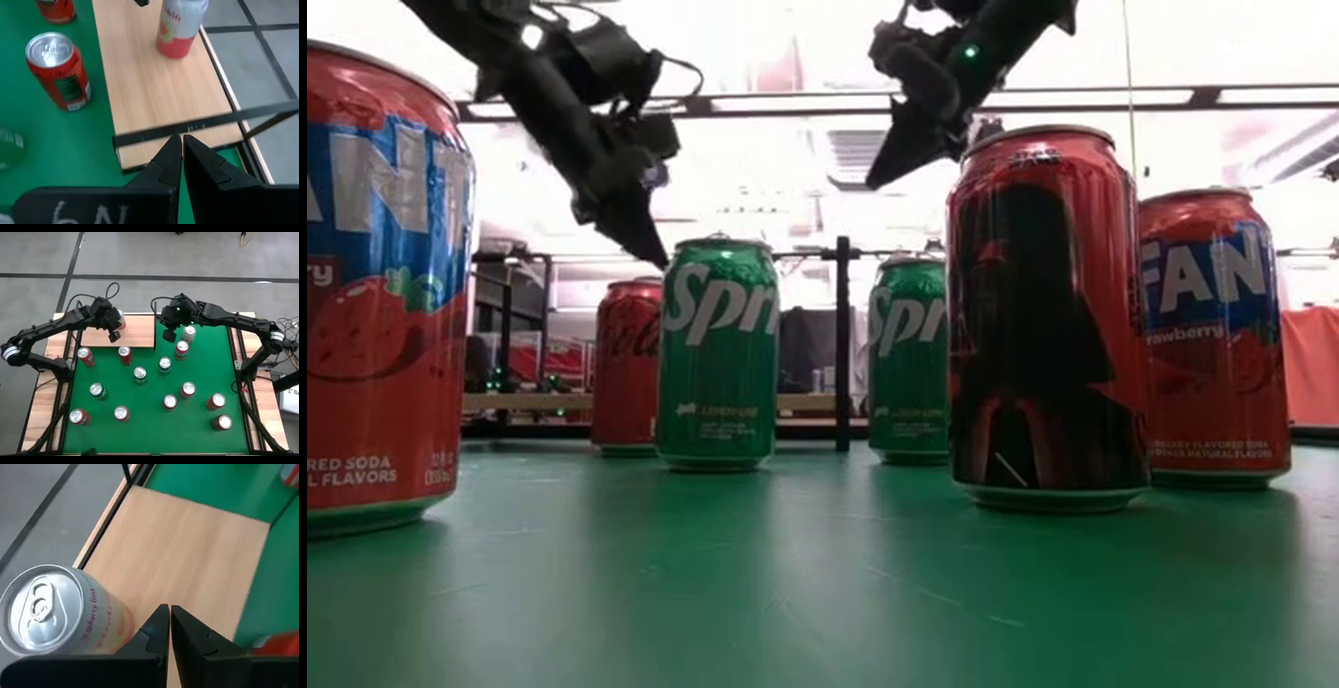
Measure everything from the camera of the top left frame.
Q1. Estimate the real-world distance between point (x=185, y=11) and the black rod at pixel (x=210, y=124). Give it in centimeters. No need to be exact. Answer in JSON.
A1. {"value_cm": 18}

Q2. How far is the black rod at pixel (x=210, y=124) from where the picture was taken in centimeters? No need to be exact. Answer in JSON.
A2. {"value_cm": 17}

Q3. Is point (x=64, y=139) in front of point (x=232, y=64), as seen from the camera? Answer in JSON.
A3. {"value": true}

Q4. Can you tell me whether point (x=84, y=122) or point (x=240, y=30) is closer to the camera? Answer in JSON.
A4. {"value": "point (x=84, y=122)"}

